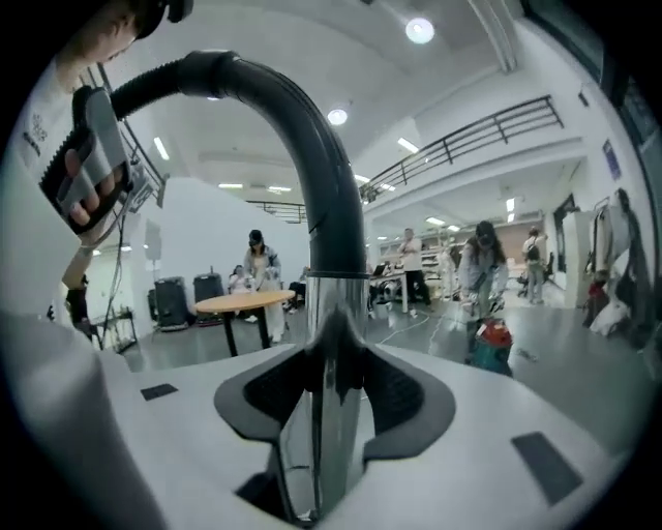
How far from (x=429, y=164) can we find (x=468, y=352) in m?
4.044

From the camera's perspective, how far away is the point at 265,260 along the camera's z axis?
2044 mm

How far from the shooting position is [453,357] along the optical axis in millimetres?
1194

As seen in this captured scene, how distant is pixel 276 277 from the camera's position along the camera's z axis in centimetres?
213.7

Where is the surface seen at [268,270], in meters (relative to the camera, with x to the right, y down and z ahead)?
(-0.898, 0.041, 2.013)

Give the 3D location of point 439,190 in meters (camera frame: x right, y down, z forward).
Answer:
(2.289, -1.691, 2.870)

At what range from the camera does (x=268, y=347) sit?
1.411 m

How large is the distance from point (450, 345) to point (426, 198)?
10.376 ft

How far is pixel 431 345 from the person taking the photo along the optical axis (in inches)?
59.80

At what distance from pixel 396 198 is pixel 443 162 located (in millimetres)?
1469

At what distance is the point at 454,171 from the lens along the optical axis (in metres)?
2.418

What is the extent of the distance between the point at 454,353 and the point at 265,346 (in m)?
1.936

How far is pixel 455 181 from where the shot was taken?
8.252 ft

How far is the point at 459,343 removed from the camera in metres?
1.405

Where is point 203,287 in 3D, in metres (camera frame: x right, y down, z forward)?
(-2.676, 0.397, 2.613)

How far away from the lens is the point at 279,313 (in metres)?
2.228

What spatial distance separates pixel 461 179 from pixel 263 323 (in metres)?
4.133
